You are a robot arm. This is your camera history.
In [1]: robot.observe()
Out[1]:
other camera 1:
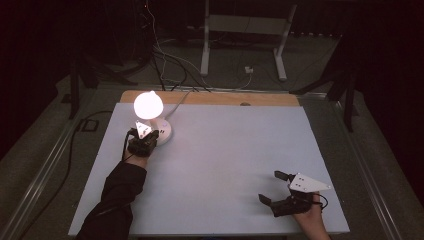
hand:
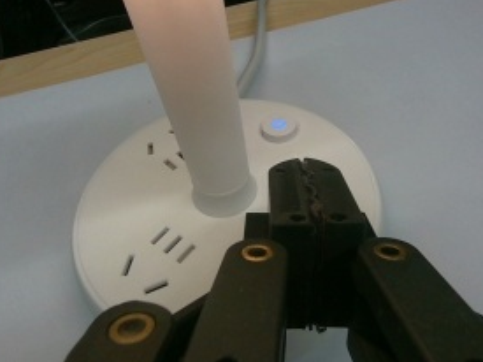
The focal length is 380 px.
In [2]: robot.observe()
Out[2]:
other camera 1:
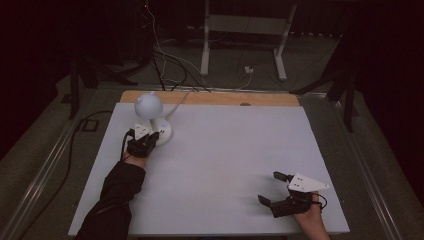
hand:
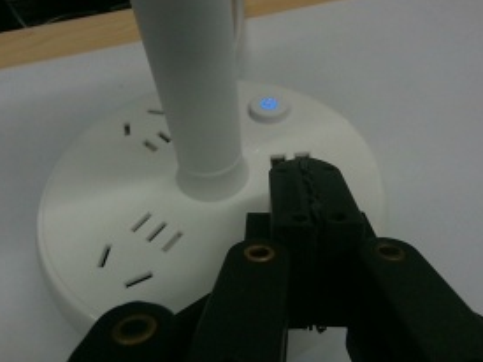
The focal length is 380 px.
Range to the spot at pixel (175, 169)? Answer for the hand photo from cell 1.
Roughly 0.152 m.
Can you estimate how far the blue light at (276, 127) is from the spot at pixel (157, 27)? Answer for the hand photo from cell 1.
~0.082 m
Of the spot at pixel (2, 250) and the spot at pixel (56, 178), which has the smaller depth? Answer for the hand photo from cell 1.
Looks like the spot at pixel (2, 250).
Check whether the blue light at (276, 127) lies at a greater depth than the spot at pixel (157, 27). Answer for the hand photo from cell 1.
yep
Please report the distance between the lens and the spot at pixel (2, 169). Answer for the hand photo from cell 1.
Maybe 0.206 m.
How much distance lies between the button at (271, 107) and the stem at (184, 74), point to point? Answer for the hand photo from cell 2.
Close to 0.061 m.
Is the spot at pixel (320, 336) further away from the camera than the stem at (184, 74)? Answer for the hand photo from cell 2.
yep
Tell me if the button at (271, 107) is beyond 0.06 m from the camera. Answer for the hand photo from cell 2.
yep
